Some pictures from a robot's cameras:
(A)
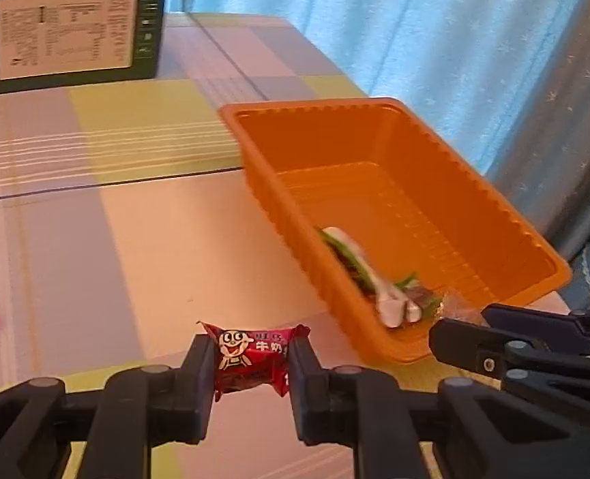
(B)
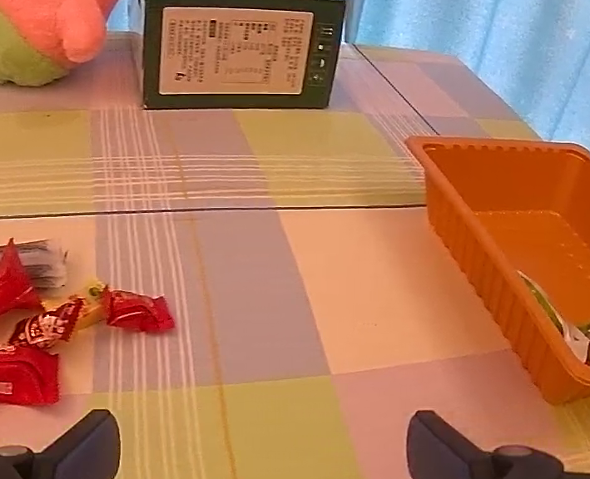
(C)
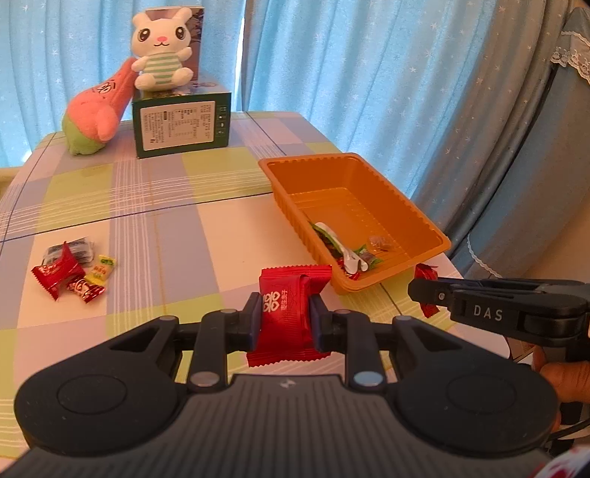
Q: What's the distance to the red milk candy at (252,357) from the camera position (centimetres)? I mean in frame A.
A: 14.1 centimetres
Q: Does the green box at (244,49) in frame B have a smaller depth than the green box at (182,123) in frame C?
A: no
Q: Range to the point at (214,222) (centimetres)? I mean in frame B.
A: 48.5 centimetres
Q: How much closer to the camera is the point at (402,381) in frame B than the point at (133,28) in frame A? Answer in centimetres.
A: 11.3 centimetres
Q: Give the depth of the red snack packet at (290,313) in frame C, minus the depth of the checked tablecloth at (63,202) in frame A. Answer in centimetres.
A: -24.9 centimetres
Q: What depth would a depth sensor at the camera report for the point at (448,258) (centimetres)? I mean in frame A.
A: 46.0 centimetres
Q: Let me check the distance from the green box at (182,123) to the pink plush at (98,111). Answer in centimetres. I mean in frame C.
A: 19.5 centimetres
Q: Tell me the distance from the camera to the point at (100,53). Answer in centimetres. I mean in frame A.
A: 50.1 centimetres
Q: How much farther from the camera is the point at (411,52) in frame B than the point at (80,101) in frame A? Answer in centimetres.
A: 39.8 centimetres
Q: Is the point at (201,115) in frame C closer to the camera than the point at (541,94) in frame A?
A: yes
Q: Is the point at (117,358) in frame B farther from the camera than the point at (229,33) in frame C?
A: no
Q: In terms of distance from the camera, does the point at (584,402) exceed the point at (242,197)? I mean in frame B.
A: no
